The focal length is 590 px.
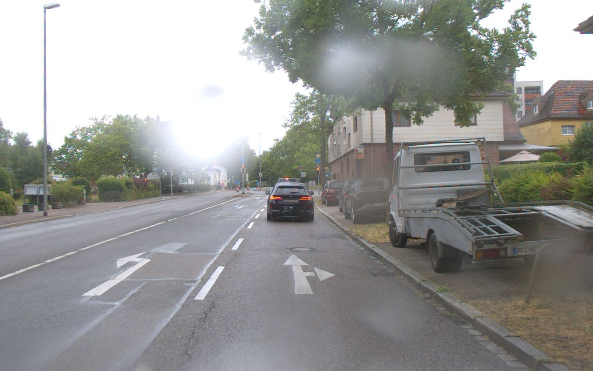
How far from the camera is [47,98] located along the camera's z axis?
2990cm

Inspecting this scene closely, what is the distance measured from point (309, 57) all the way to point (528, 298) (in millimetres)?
9518

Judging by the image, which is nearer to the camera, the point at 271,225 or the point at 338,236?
the point at 338,236

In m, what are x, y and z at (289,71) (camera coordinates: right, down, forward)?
(-0.23, -3.33, 18.00)

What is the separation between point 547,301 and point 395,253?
17.8ft

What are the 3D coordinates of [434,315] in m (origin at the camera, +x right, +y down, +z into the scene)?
(1.63, 1.46, 6.94)

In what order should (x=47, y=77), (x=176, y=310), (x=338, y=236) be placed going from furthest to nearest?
(x=47, y=77), (x=338, y=236), (x=176, y=310)

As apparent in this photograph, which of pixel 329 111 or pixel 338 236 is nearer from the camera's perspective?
pixel 338 236

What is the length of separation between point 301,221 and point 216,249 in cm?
955

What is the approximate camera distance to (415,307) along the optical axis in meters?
7.32

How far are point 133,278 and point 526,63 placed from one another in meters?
12.5

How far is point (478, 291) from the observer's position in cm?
766

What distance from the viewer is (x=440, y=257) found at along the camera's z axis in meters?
9.70

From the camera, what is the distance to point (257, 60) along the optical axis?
17.7 metres

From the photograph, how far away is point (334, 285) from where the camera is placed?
8813 millimetres

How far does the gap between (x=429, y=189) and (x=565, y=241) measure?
15.3 ft

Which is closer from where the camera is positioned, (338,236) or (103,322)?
(103,322)

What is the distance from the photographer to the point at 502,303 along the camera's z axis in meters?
6.91

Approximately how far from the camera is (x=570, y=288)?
7.38 metres

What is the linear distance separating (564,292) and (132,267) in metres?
6.89

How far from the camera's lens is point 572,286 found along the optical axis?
302 inches

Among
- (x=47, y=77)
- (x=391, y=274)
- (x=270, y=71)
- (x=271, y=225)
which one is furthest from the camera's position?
(x=47, y=77)

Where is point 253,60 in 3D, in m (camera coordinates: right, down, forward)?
(-1.29, -3.57, 17.59)
